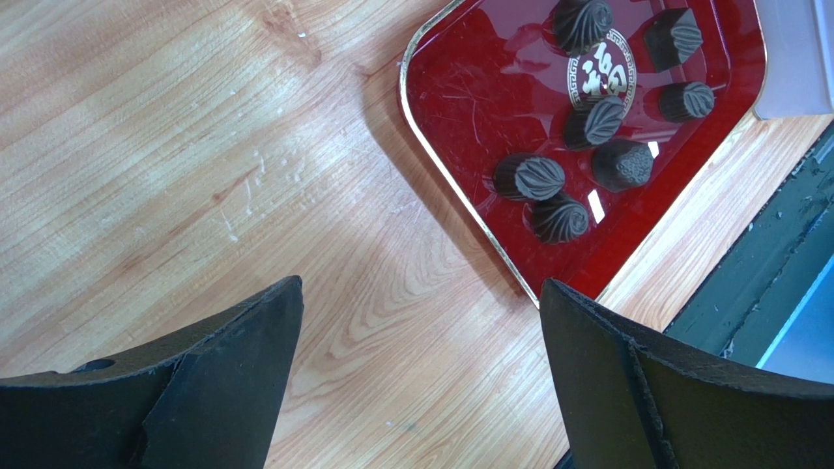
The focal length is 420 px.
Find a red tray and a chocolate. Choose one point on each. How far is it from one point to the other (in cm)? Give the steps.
Red tray: pixel (487, 80), depth ≈ 20.1 cm
Chocolate: pixel (673, 38), depth ≈ 23.5 cm
Offset in the image plane ≈ 11.6 cm
Depth offset = 23.5 - 20.1 = 3.4 cm
Total distance = √(offset in the image plane² + depth offset²) = √(11.6² + 3.4²) = 12.1 cm
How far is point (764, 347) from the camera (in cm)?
36.4
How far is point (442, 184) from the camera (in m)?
0.201
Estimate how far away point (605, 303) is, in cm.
26.8
